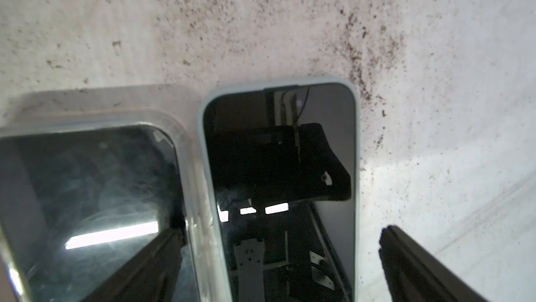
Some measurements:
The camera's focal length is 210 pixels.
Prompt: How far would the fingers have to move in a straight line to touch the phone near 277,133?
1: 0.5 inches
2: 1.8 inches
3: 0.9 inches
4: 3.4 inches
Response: 2

